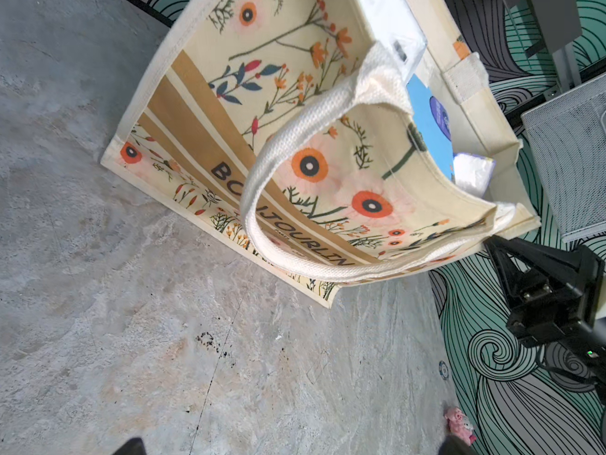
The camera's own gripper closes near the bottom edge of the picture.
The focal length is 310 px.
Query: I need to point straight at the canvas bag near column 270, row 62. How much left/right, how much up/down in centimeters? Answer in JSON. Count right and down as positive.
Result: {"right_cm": -1.5, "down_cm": -10.9}
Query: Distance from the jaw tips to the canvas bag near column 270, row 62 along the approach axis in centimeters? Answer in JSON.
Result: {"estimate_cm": 16.7}
